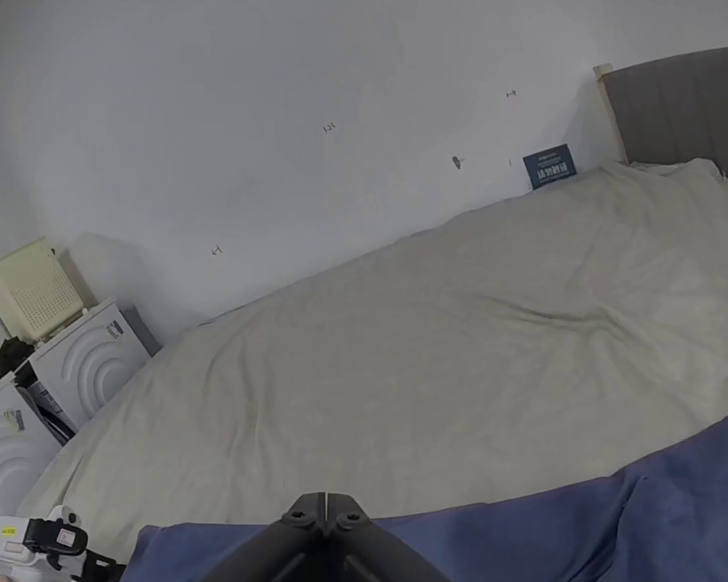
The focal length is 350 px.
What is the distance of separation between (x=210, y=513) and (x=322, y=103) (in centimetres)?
119.7

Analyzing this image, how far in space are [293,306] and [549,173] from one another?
0.96 metres

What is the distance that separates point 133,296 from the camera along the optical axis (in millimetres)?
1518

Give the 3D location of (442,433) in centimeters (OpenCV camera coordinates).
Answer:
(8.7, 14.9, 34.9)

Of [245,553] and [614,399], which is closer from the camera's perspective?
[245,553]

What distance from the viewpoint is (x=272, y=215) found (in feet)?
4.20

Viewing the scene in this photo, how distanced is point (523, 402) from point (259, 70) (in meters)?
1.28

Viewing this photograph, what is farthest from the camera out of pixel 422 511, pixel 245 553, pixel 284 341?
pixel 284 341

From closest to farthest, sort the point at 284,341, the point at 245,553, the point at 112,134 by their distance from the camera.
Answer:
the point at 245,553
the point at 284,341
the point at 112,134

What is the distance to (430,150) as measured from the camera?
112.6 centimetres

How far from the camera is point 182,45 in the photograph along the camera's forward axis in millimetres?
1035

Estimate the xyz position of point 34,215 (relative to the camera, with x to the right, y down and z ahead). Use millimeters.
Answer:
(-1849, -529, 1397)

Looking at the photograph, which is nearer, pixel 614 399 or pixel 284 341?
pixel 614 399

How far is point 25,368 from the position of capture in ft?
2.91

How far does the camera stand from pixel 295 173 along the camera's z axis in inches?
47.73

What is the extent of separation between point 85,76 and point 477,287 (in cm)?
180.7

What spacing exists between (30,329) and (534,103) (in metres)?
2.20

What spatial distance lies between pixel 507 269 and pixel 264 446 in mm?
508

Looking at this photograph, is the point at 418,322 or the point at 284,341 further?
the point at 284,341

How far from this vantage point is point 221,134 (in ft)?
3.86

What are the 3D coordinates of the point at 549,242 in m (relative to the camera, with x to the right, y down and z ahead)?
(0.366, -0.105, 0.642)

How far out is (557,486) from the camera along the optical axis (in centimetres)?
23.7

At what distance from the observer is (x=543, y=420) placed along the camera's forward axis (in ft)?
1.00
